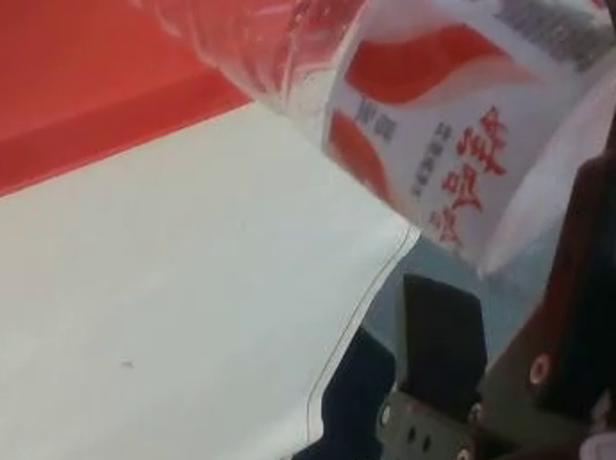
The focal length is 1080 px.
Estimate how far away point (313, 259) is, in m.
0.648
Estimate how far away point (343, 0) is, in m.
0.236
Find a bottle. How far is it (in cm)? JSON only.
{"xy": [372, 8], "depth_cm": 23.2}
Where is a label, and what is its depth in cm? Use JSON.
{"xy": [475, 52], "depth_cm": 22.4}
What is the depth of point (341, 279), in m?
0.718
